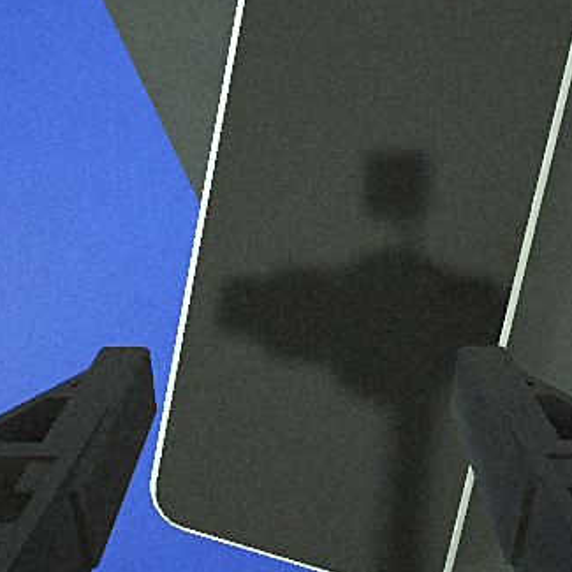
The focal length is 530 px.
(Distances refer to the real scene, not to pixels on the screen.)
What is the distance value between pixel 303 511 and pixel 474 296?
0.207 ft

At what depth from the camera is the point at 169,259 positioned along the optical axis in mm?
134

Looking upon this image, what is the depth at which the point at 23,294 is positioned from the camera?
5.66 inches

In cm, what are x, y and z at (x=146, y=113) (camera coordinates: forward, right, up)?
(12.8, -3.4, 4.3)

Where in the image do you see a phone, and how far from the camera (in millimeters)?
[365,224], 114 millimeters

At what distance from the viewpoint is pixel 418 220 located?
11.1 centimetres

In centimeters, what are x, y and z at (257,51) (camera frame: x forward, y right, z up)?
(11.1, -0.6, 5.2)

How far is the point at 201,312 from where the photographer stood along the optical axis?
125 millimetres

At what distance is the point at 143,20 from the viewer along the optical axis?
0.404 feet

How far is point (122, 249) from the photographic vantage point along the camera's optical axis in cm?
13.6

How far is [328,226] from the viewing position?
0.12 metres

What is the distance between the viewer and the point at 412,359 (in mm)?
117

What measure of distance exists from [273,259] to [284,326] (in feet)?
0.05
